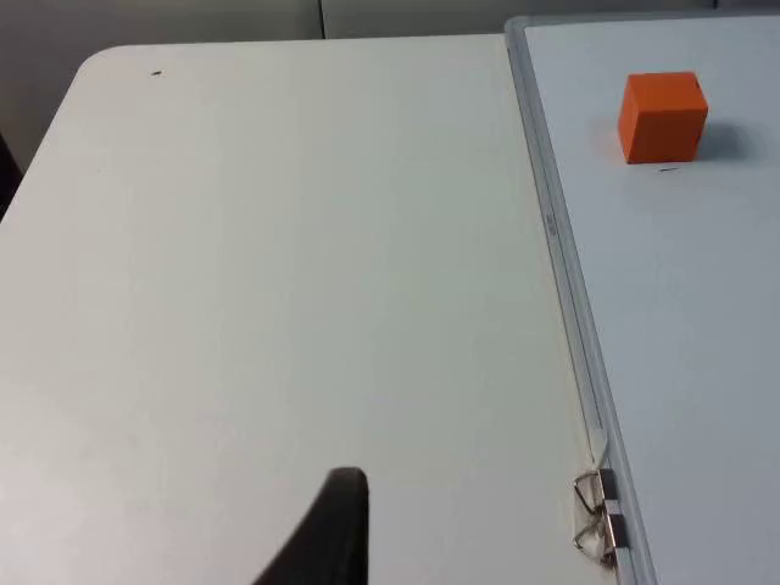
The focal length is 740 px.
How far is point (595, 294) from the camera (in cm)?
50.0
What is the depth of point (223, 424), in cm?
45.1
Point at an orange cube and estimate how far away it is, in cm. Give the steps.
Position in the image: (661, 116)
Edge pixels: (661, 72), (664, 162)
Apparent span = sqrt((664 - 661)^2 + (162 - 72)^2) = 90 px
Physical span: about 6.7 cm
Depth = focal length * physical span / apparent span = 740 * 6.7 / 90 = 55.1 cm
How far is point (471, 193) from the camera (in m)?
0.58
